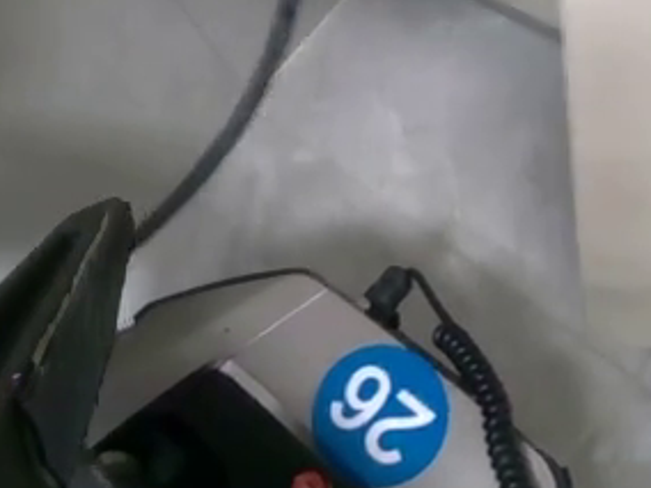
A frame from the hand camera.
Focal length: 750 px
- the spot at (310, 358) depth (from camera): 616 millimeters
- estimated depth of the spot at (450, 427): 576 millimeters
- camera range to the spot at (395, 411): 585 millimeters
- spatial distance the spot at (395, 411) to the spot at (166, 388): 194 millimeters
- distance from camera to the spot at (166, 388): 632 millimeters
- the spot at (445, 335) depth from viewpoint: 606 millimeters
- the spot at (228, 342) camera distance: 639 millimeters
